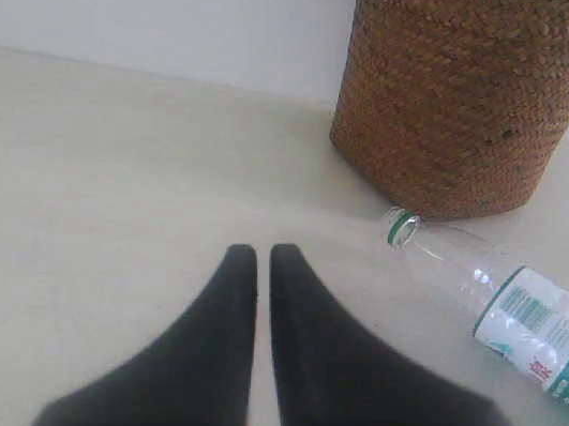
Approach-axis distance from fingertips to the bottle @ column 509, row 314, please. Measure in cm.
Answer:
19.6
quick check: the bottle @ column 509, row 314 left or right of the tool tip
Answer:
right
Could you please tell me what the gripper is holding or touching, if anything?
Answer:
The gripper does not appear to be holding anything.
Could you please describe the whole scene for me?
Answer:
A clear plastic bottle with a label lies on its side on a plain, light surface, near a woven basket on the right. Two dark gripper fingers reach in from the bottom of the view. The rest of the surface is mostly empty, with a pale wall behind it.
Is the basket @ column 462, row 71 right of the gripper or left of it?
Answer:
right
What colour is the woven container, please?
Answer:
Brown
